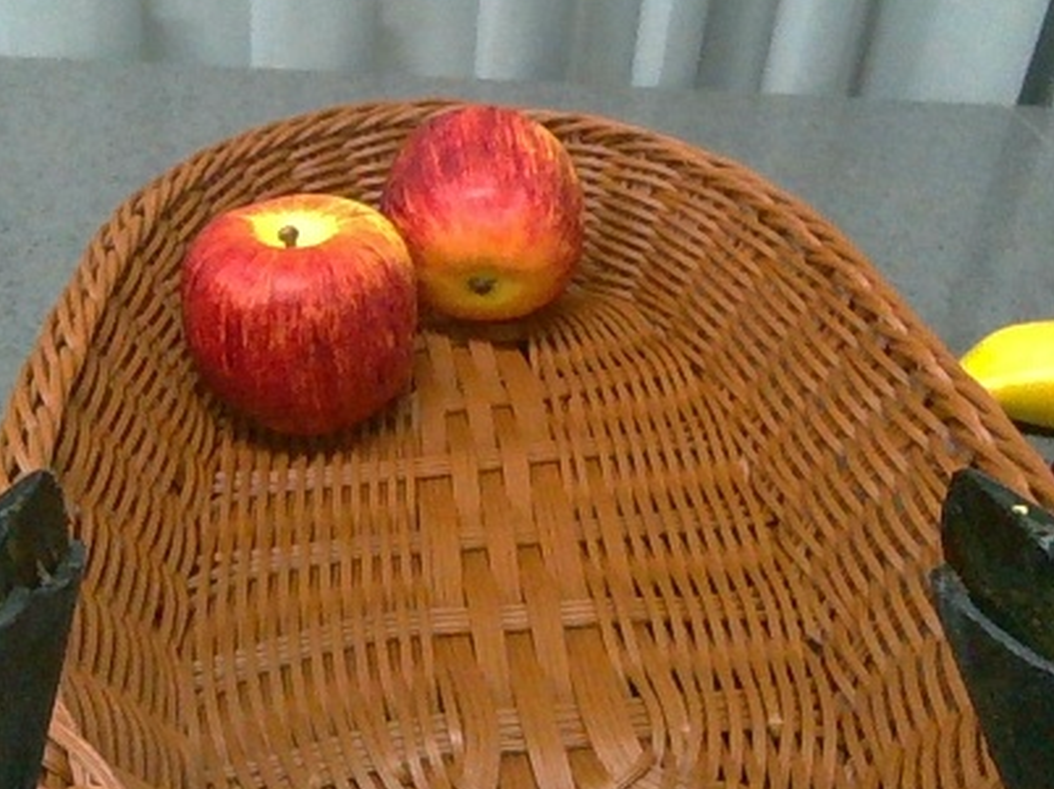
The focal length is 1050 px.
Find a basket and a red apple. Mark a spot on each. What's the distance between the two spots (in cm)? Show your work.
Basket: at (588, 617), depth ≈ 26.9 cm
Red apple: at (297, 297), depth ≈ 29.2 cm
Difference in the image plane ≈ 11.2 cm
Depth difference = 29.2 − 26.9 = 2.3 cm
Straight-line distance = √(difference in the image plane² + depth difference²) = √(11.2² + 2.3²) = 11.4 cm
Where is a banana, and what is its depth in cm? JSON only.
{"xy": [1050, 370], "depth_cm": 34.9}
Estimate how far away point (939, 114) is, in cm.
63.0
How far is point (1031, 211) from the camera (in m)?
0.515
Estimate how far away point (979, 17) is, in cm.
63.1
